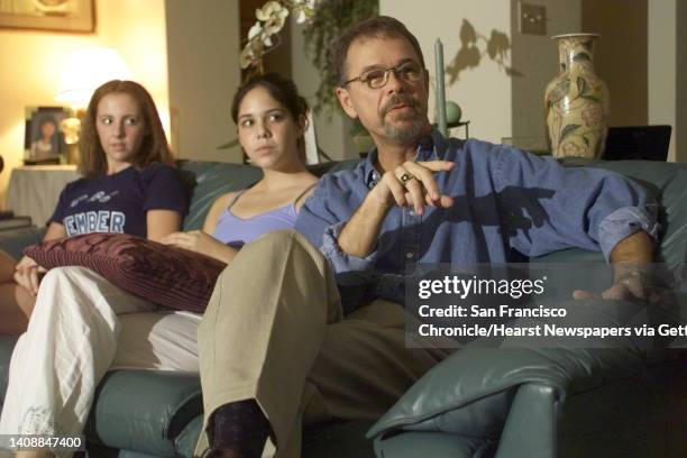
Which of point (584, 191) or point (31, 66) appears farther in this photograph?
point (31, 66)

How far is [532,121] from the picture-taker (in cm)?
293

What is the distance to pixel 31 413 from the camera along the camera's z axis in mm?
1739

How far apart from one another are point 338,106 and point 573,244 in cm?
385

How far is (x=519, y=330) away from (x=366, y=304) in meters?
0.57

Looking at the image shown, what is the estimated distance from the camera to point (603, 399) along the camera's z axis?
130cm

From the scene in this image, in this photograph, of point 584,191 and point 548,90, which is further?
point 548,90

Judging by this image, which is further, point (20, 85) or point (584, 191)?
point (20, 85)

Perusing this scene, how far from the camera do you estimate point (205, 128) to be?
4891mm

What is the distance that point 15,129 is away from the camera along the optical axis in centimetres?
486

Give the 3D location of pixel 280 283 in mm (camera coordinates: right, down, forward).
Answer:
(-103, 89, 1571)

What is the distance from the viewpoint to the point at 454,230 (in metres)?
1.91

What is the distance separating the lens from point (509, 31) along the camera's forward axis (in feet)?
9.30

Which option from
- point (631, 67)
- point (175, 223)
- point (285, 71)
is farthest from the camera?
point (285, 71)

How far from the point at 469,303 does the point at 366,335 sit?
7.8 inches

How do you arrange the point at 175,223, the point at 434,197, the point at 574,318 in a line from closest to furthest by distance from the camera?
the point at 574,318 → the point at 434,197 → the point at 175,223

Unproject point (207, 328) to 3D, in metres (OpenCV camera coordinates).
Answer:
(-0.22, 0.16, 1.56)

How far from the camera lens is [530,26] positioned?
2.88 metres

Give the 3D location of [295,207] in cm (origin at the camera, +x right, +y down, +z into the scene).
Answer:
(-12, -5, 237)

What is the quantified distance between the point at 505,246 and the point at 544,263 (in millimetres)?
100

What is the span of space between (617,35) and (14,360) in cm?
332

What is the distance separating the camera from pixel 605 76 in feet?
14.5

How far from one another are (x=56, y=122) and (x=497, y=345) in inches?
154
